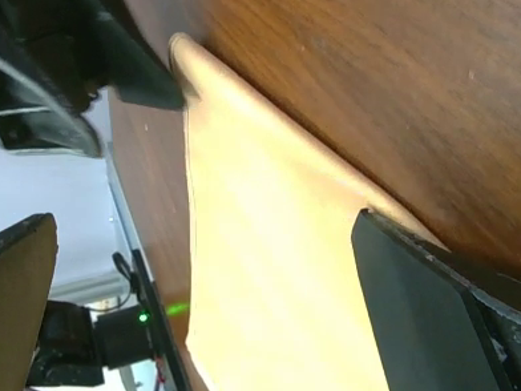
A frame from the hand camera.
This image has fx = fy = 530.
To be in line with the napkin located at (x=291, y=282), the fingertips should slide 3.5 cm right.
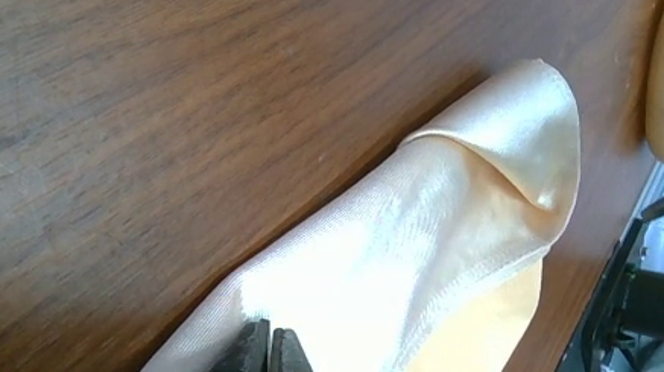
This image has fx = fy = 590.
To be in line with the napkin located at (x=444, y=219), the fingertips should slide 5.9 cm right.
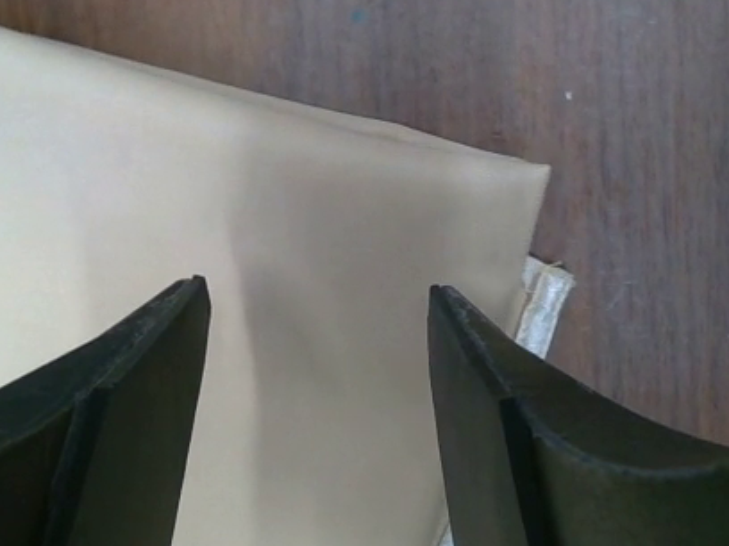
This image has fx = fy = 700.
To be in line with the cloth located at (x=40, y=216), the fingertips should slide 7.6 cm left.
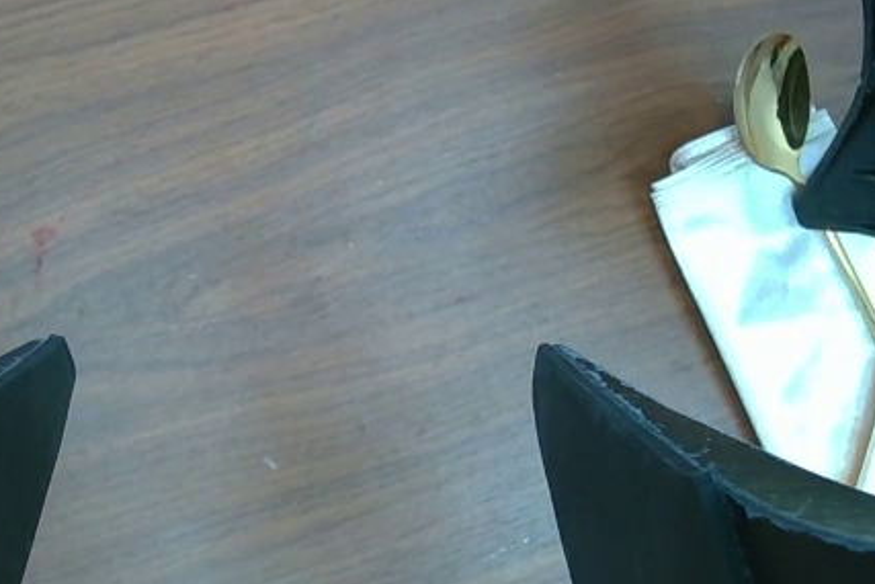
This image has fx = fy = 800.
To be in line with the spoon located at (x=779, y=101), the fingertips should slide 17.3 cm right.
